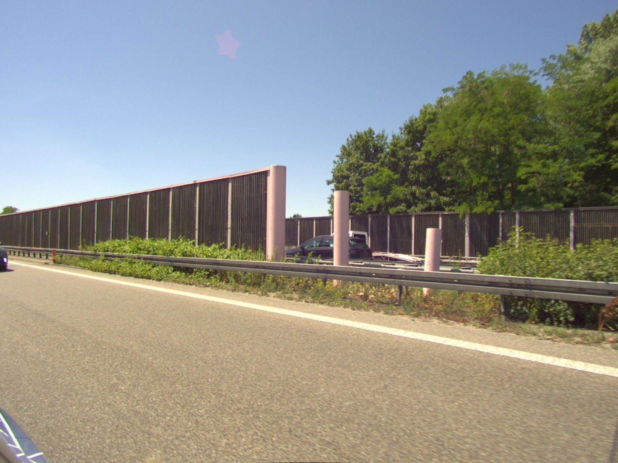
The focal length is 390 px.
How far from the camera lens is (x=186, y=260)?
39.4 feet

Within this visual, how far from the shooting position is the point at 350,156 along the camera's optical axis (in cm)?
3541

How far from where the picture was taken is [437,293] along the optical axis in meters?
7.85

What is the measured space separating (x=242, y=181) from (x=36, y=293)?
6473 millimetres

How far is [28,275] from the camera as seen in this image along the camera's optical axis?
1495cm

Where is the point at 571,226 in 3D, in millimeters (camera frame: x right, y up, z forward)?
(15928, 291, 23401)

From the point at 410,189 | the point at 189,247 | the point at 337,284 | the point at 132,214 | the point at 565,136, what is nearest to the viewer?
the point at 337,284

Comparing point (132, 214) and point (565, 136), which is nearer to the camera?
point (132, 214)

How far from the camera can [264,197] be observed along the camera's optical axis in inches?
480

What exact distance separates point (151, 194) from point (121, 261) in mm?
3291

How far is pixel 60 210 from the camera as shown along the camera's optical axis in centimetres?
2513

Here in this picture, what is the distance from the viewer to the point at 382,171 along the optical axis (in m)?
31.6

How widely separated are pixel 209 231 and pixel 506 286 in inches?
412

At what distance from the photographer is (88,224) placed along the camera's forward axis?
21.9 m

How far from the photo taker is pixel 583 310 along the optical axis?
5729mm

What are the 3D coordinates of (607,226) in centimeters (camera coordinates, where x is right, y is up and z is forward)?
(1720, 30, 2218)

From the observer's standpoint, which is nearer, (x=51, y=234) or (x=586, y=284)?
(x=586, y=284)

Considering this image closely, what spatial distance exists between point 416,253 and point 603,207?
16.9m

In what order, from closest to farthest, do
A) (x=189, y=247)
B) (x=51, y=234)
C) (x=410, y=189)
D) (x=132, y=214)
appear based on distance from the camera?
(x=189, y=247)
(x=132, y=214)
(x=51, y=234)
(x=410, y=189)

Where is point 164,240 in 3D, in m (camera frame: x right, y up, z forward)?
(-5.46, -0.33, 14.56)

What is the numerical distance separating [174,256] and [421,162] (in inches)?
861

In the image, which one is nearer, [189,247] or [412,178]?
[189,247]

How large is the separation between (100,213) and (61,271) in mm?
4954
